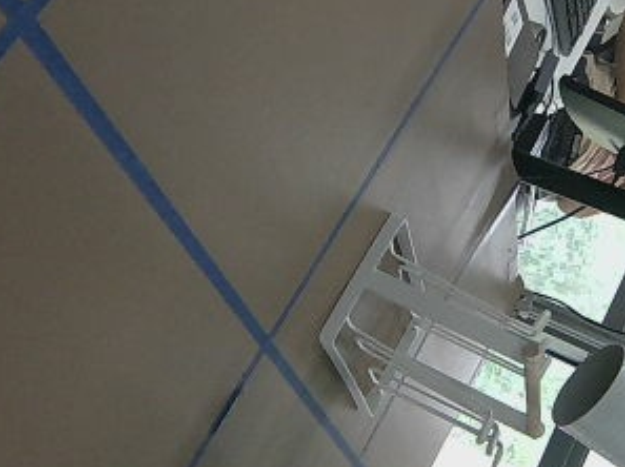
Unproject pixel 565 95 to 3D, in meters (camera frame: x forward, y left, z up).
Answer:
(1.148, -0.304, 0.166)

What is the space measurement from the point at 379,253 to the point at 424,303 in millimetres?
65

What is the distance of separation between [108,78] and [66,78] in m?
0.027

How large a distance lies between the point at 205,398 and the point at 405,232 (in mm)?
285

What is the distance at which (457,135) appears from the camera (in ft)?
3.130

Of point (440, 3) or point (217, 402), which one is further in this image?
point (440, 3)

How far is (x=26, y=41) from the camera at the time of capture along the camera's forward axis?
411 mm

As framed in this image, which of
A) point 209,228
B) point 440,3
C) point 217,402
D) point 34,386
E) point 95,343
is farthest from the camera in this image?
point 440,3

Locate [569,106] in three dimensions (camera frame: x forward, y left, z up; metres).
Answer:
(1.183, -0.318, 0.158)

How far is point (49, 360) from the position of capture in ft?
1.704

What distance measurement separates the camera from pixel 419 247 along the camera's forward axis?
988 mm

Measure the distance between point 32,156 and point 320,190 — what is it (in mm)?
305

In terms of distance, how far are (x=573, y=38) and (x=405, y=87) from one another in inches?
34.91

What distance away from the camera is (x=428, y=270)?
103.7 centimetres

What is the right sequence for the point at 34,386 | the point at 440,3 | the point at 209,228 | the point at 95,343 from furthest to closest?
the point at 440,3
the point at 209,228
the point at 95,343
the point at 34,386

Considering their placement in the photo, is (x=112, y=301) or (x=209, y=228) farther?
(x=209, y=228)

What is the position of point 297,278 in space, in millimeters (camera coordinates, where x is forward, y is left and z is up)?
(749, 10, -34)

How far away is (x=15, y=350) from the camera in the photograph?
0.492 m

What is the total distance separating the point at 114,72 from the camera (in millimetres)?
467

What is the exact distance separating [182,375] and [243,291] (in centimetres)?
6.8

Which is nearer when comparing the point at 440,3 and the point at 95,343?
the point at 95,343

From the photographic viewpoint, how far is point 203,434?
28.12 inches

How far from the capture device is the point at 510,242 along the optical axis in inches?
53.05
